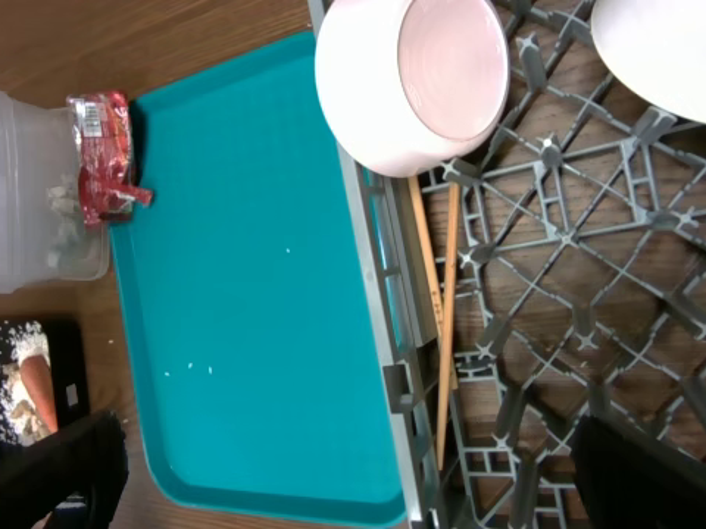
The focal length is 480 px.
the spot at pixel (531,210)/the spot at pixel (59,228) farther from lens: the spot at pixel (59,228)
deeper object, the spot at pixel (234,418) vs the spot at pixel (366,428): the spot at pixel (234,418)
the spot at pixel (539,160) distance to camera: 0.32 metres
